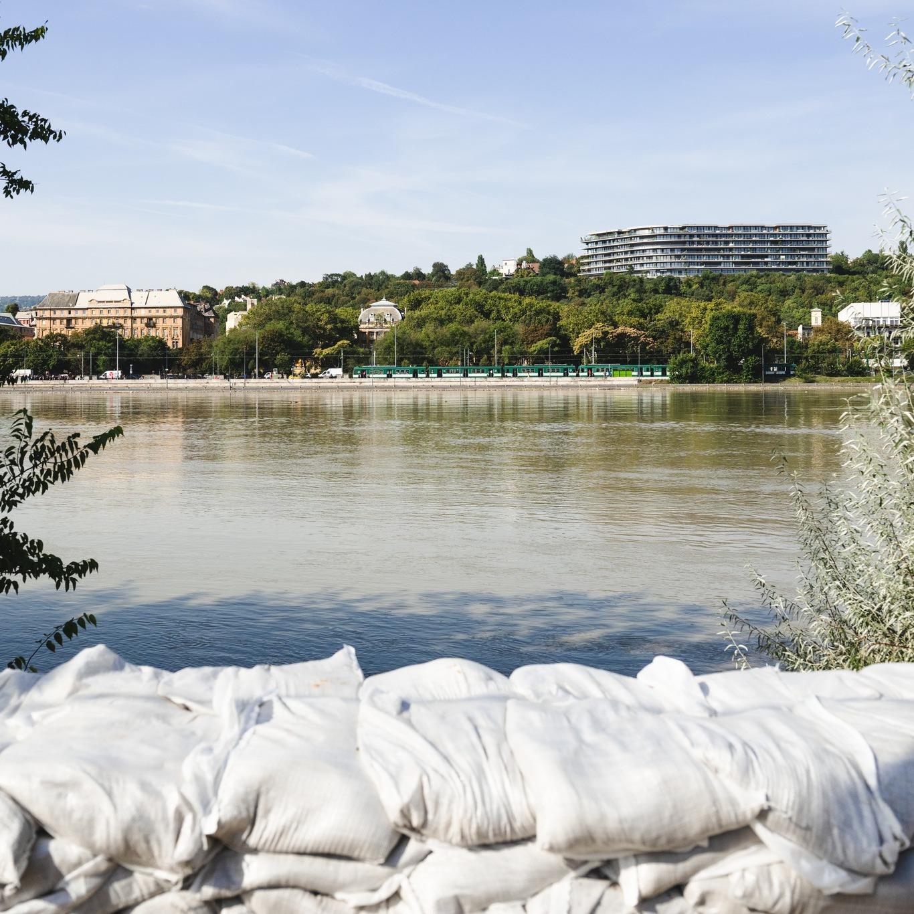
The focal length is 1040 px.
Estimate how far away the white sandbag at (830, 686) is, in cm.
281.6
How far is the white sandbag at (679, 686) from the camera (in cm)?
270.5
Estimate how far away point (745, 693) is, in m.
2.736
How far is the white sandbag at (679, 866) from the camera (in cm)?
228.9
